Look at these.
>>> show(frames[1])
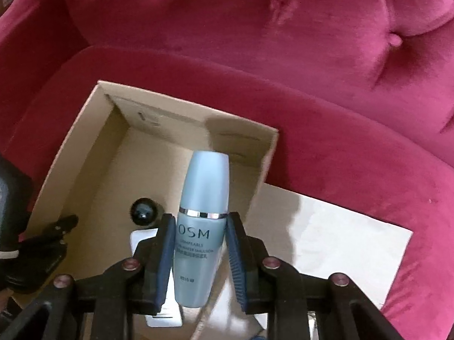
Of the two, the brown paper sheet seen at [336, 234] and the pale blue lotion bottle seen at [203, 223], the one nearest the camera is the pale blue lotion bottle.
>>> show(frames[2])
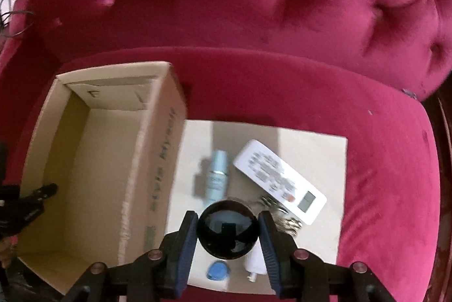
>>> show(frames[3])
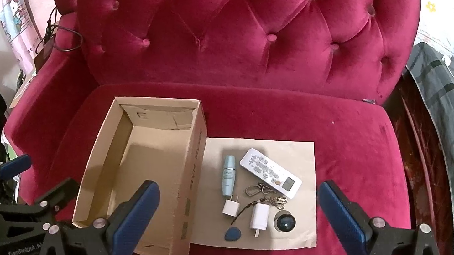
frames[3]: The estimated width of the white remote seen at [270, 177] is 4.7 cm.
